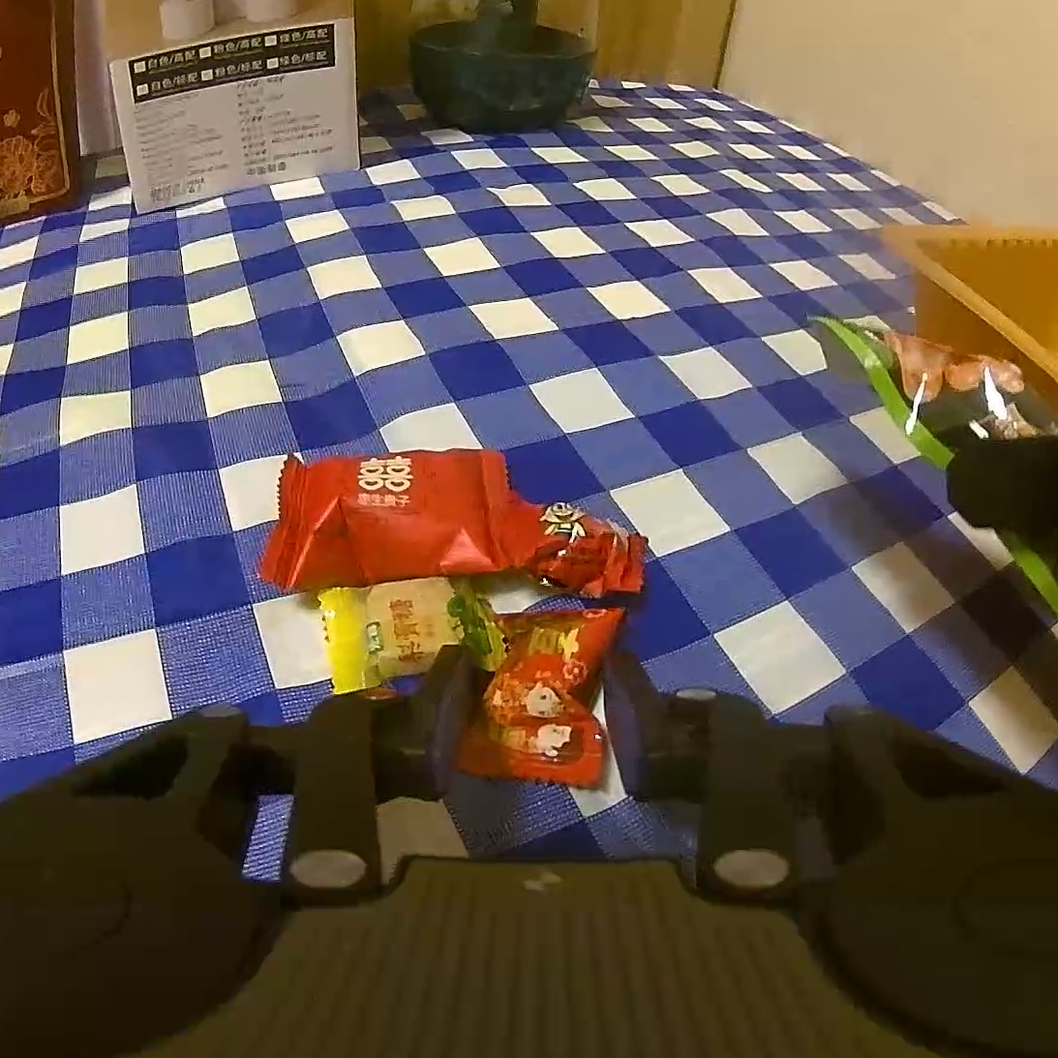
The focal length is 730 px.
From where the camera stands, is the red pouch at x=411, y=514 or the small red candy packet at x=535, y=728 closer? the small red candy packet
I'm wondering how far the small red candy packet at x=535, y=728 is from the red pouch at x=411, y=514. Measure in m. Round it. 0.06 m
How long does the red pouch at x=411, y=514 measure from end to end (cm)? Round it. 6 cm
